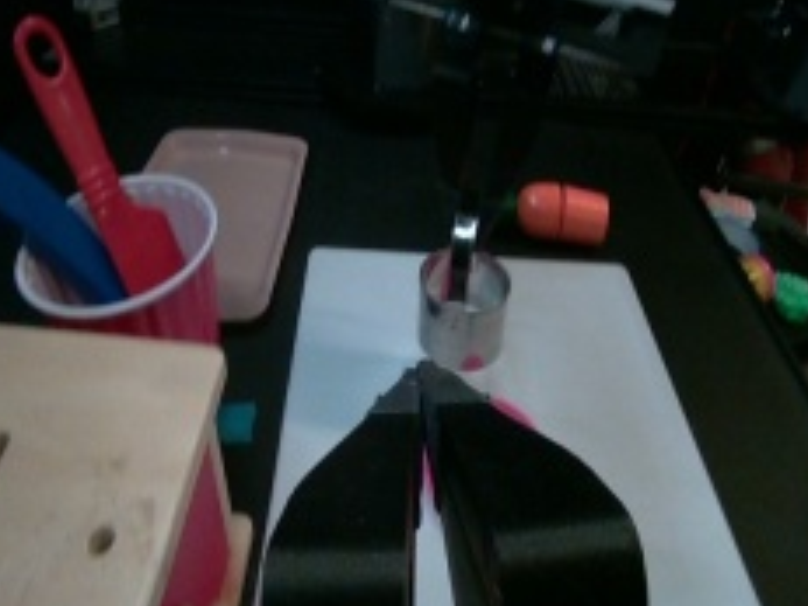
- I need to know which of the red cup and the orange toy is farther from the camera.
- The orange toy
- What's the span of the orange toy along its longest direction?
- 7.2cm
